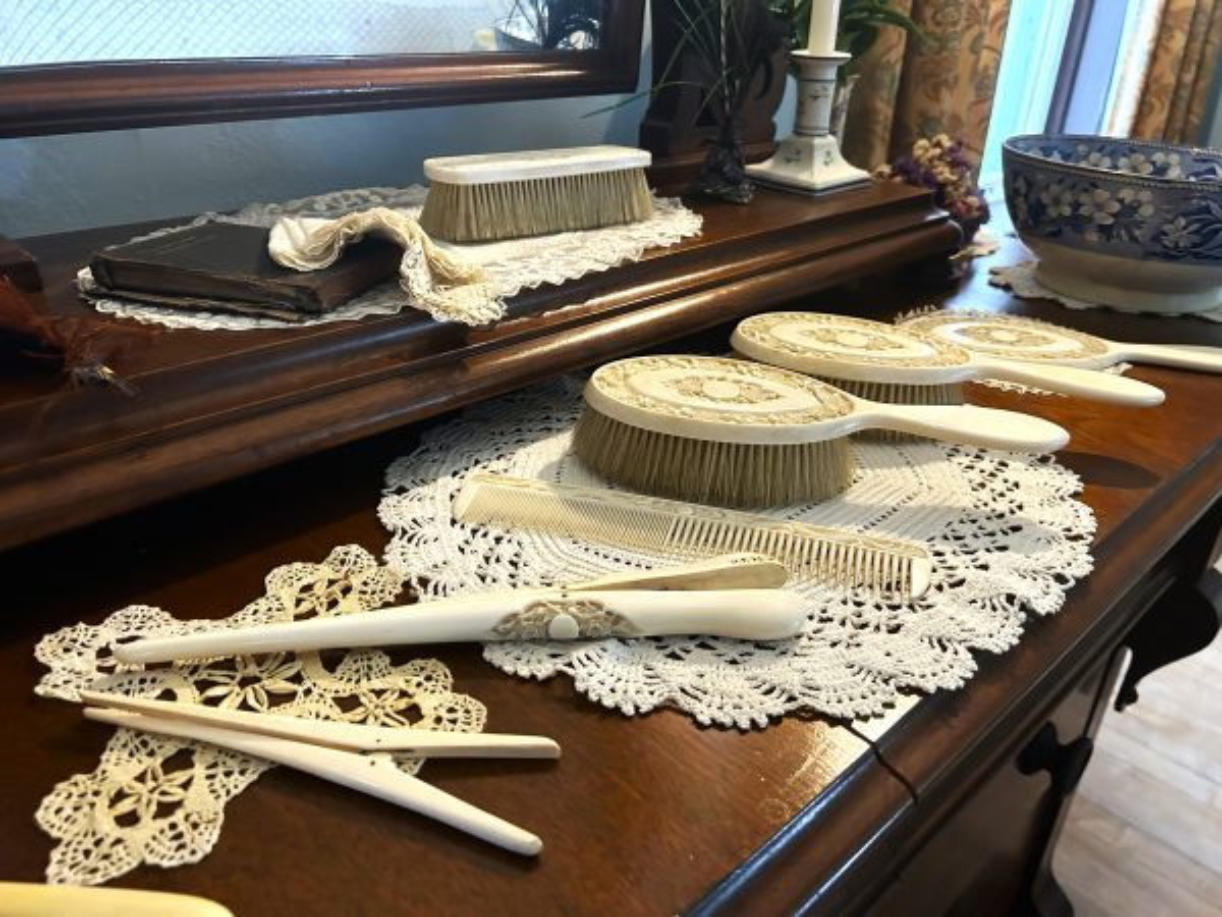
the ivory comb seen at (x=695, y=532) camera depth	63.4 cm.
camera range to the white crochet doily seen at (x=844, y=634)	57.7 cm.
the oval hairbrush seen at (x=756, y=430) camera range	64.1 cm.
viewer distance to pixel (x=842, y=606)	59.4 cm.
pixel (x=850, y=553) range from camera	62.0 cm.
